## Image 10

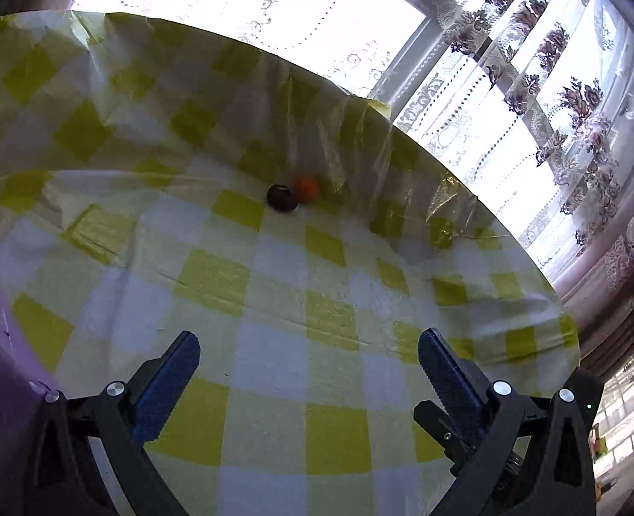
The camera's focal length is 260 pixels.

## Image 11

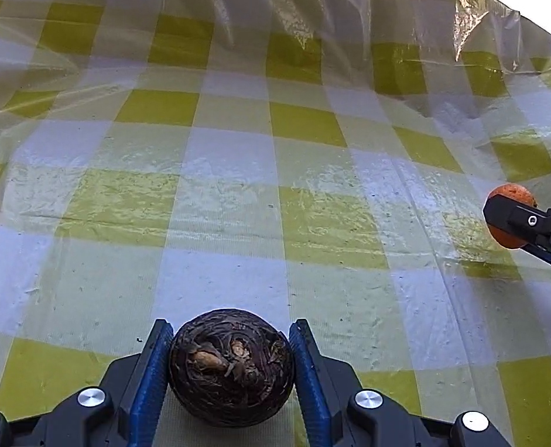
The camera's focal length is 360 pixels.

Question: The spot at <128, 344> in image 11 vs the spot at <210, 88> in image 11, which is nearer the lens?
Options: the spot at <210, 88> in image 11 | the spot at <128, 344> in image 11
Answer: the spot at <128, 344> in image 11

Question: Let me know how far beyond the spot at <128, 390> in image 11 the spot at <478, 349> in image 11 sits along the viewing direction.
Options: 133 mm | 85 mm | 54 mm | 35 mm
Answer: 85 mm

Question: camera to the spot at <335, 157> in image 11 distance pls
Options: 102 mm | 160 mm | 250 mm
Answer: 250 mm

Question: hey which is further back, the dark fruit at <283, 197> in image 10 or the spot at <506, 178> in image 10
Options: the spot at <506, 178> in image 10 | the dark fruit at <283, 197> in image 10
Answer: the spot at <506, 178> in image 10

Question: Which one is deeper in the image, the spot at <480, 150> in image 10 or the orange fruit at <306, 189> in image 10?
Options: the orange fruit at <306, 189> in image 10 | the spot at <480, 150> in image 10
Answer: the spot at <480, 150> in image 10

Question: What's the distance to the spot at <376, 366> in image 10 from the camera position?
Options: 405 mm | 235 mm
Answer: 235 mm

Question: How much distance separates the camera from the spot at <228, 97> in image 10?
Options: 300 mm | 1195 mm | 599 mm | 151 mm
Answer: 300 mm

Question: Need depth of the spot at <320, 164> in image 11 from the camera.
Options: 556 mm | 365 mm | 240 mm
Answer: 240 mm

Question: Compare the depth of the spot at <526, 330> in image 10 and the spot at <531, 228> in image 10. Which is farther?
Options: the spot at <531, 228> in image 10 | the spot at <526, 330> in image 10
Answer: the spot at <531, 228> in image 10

